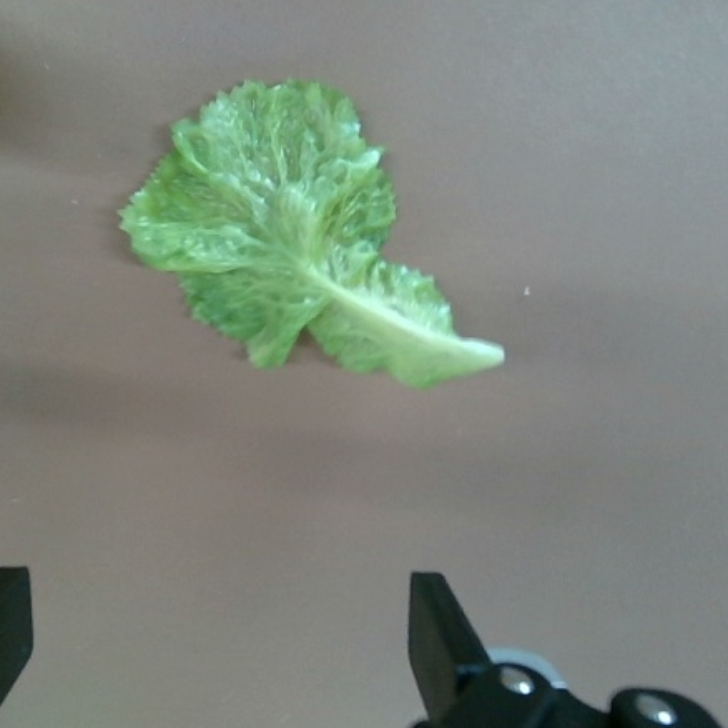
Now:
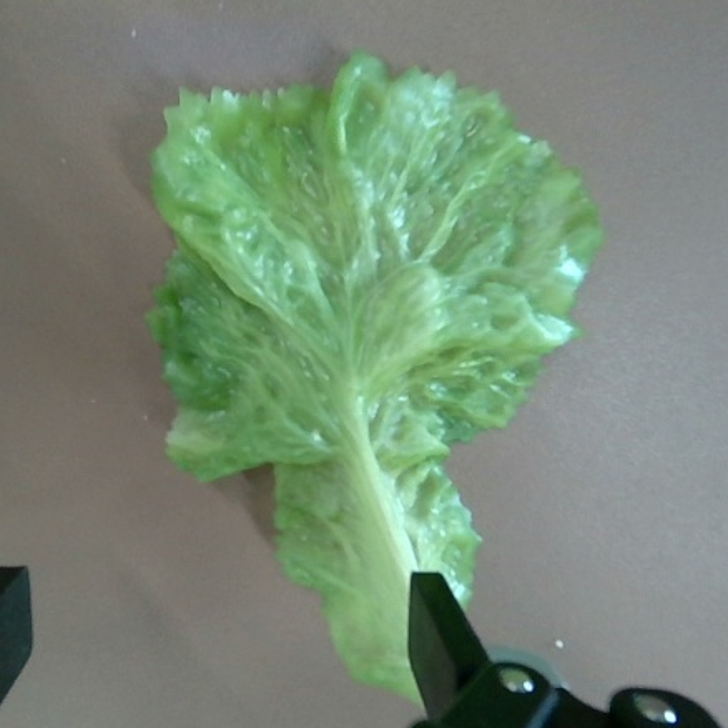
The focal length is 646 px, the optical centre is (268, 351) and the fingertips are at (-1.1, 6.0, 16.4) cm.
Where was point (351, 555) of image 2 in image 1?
[374, 337]
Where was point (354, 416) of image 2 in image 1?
[315, 277]
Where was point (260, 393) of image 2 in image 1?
[271, 303]
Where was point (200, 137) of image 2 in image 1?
[143, 222]
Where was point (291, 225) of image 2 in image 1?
[215, 220]
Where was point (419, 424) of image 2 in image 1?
[353, 252]
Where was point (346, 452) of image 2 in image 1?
[327, 296]
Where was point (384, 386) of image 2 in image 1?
[320, 251]
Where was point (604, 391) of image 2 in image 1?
[430, 157]
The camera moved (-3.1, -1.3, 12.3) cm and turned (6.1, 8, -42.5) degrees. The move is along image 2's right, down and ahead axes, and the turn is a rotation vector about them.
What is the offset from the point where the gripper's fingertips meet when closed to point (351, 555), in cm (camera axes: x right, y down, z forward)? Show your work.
Match in image 1: (374, 337)
Lens distortion: small
Corrected for the turn = (374, 337) rotated by (-6.1, -8, 42.5) degrees = (249, 443)
Parallax in y = 443 - 555 = -112 px
Pixels from centre = 443 - 351 = 92 px
Depth = (focal length * move down - pixels from centre * move ahead) / parallax = (646 * (-1.3) - 92 * 12.3) / (-112) = (-839.8 - 1131.6) / (-112) = -1971.4 / (-112) = 17.6 cm
Right of the camera = (x - centre x) * depth / focal length = (351 - 268) * 17.6 / 646 = 2.3 cm
Down from the camera = (y - centre y) * depth / focal length = (555 - 351) * 17.6 / 646 = 5.6 cm
From the fingertips = (right, down, depth) - fingertips = (2.3, 5.6, 17.6) - (-1.1, 6.0, 16.4) = (3.4, -0.4, 1.2) cm
Between the fingers? maybe
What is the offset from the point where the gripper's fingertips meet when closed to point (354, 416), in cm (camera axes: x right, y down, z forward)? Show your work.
Match in image 1: (315, 277)
Lens distortion: small
Corrected for the turn = (315, 277) rotated by (-6.1, -8, 42.5) degrees = (246, 359)
Parallax in x = 246 - 354 = -108 px
Pixels from centre = 246 - 268 = -22 px
Depth = (focal length * move right - pixels from centre * move ahead) / parallax = (646 * (-3.1) - (-22) * 12.3) / (-108) = (-2002.6 - (-270.6)) / (-108) = -1732 / (-108) = 16.0 cm
Right of the camera = (x - centre x) * depth / focal length = (354 - 268) * 16.0 / 646 = 2.1 cm
Down from the camera = (y - centre y) * depth / focal length = (416 - 351) * 16.0 / 646 = 1.6 cm
From the fingertips = (right, down, depth) - fingertips = (2.1, 1.6, 16.0) - (-1.1, 6.0, 16.4) = (3.2, -4.4, -0.4) cm
Between the fingers? no
